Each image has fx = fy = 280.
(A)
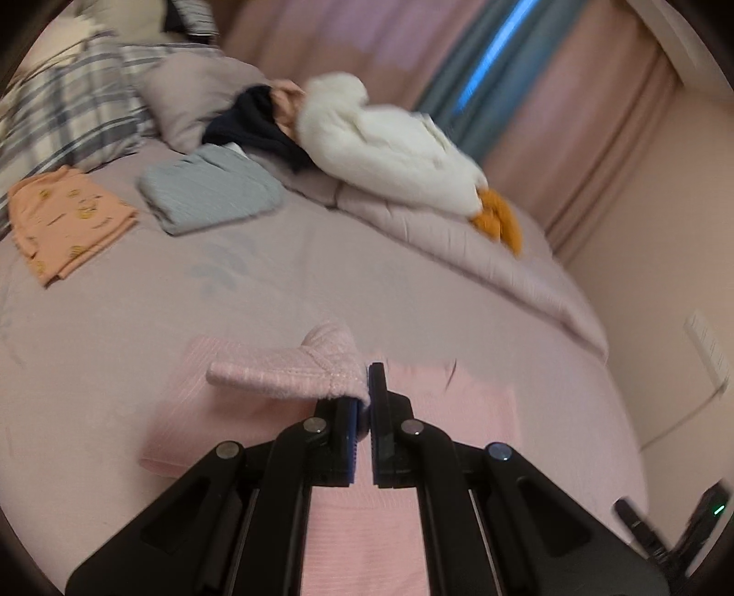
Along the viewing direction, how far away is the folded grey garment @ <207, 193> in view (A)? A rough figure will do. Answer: Approximately 36 cm
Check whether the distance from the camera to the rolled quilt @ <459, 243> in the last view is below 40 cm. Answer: No
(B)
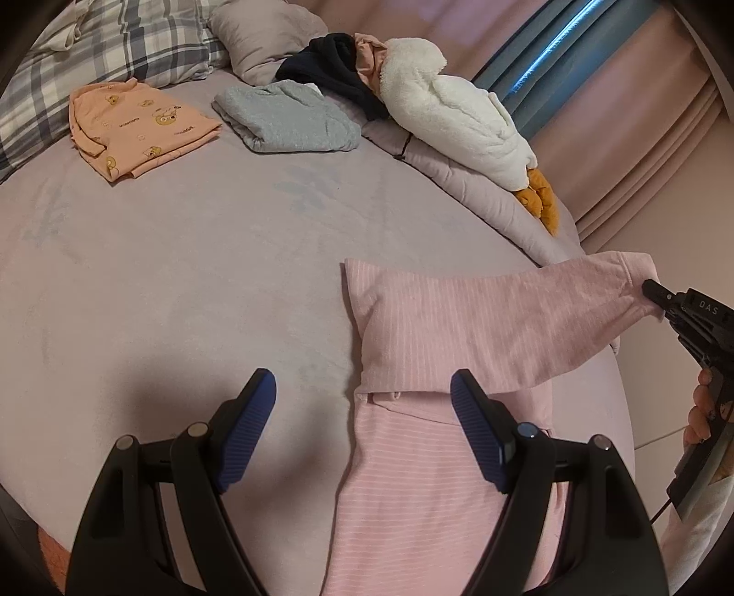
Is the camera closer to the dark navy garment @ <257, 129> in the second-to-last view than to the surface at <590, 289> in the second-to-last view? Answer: Yes
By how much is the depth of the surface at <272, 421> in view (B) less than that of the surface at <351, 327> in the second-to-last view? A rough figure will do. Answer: 18 cm
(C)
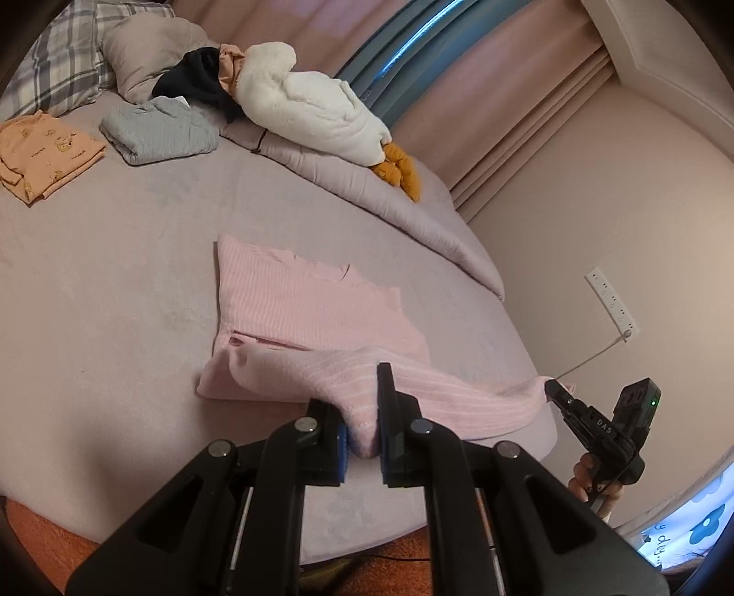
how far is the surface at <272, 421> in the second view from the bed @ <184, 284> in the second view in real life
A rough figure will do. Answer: Approximately 13 cm
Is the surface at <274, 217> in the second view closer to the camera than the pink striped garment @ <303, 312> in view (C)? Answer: Yes
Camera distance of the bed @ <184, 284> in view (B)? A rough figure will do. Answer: Approximately 19 cm
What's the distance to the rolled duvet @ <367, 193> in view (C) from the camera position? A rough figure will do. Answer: Approximately 72 cm
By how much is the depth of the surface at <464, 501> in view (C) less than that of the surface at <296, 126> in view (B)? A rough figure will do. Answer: 32 cm
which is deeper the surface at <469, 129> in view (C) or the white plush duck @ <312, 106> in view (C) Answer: The surface at <469, 129> in view (C)
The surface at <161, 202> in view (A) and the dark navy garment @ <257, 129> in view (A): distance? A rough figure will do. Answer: Approximately 26 cm
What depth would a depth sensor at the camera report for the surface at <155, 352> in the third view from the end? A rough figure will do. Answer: Approximately 21 cm
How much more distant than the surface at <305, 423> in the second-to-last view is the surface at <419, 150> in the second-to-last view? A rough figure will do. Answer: Approximately 35 cm
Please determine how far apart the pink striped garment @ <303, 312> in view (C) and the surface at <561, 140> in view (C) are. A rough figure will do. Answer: Approximately 195 cm
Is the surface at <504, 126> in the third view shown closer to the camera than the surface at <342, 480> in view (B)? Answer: No
